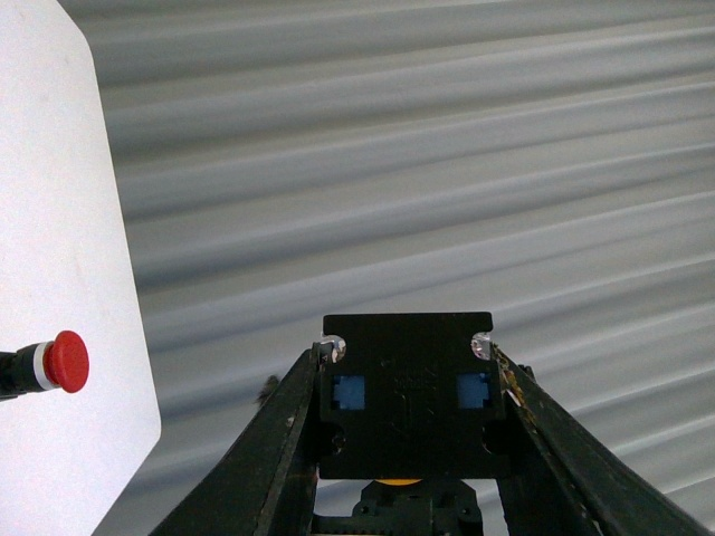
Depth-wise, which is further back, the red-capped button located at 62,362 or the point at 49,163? point at 49,163
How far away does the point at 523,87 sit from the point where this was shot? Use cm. 102.8
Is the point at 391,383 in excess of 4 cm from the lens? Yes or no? Yes
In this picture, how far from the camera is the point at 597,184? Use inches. 41.8
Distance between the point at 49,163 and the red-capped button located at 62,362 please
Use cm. 31.2
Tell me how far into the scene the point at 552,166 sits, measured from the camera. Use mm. 1038
